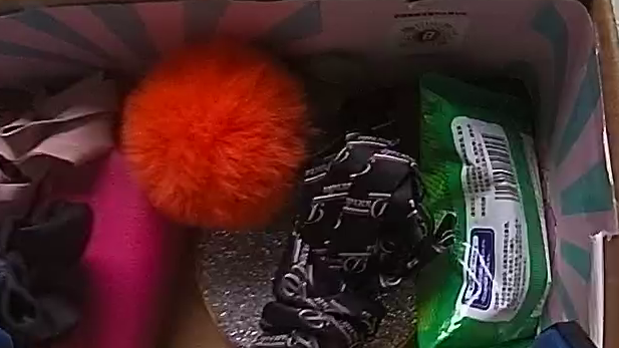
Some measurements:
Based on the image, is the orange pompom located at x=213, y=127 less than 3.5 cm across?
[A] No [B] Yes
Answer:
A
In the photo, is the orange pompom located at x=213, y=127 right or left of the black patterned cloth located at x=363, y=232?
[A] right [B] left
Answer:
B
In the image, going from the black patterned cloth located at x=363, y=232 to the green wipes pack located at x=480, y=295, is the direction up or down?
[A] down [B] up
Answer:
A
